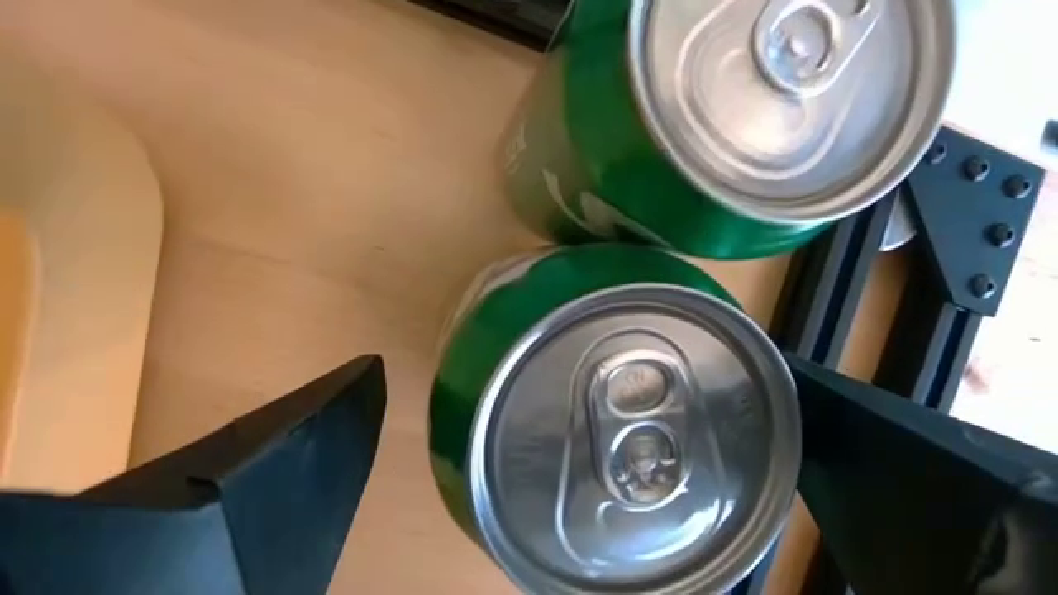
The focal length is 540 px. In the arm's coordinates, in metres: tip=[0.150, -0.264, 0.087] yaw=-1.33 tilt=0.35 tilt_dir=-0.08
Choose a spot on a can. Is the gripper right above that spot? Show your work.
Can: pixel (615, 418)
Where the gripper would land: (582, 389)
Offset right in the image ≈ 0.000 m
Offset up in the image ≈ 0.000 m
Image right, in the arm's axes = (cos(yaw), sin(yaw)) = (cos(-1.33), sin(-1.33)) = (0.238, -0.971)
Image up, in the arm's axes = (-sin(yaw), cos(yaw)) = (0.971, 0.238)
Move = offset right × image right + offset up × image up = 0.000 × (0.238, -0.971) + 0.000 × (0.971, 0.238) = (0.000, 0.000) m
Goal = tip + move = (0.150, -0.264) + (0.000, 0.000) = (0.150, -0.264) m
Length of the move = √(0.000² + 0.000²) = 0.000 m
Lined up (within 0.02 m)? 0.000 < 0.02, so yes
